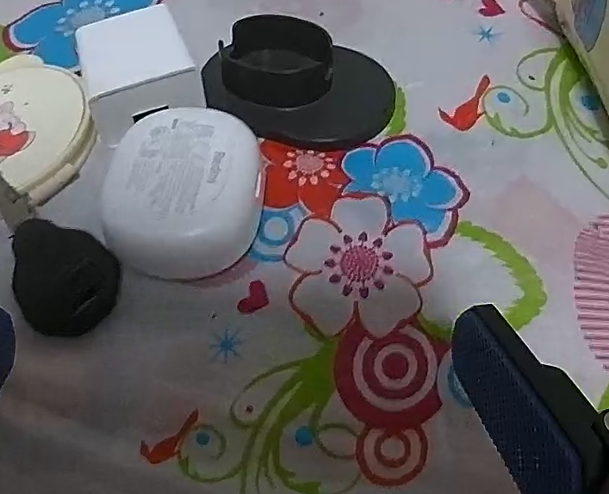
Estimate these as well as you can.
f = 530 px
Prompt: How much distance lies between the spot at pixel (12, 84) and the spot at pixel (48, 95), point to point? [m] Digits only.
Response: 0.021

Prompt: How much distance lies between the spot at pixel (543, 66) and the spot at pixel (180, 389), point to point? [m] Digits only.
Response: 0.183

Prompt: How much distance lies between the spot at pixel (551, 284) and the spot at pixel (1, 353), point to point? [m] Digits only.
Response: 0.143

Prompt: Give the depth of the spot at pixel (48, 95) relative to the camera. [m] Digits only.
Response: 0.175

